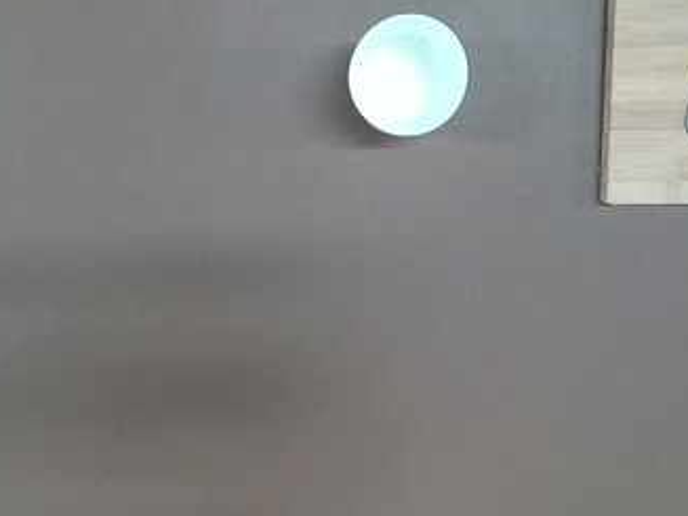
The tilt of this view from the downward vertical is 8°.
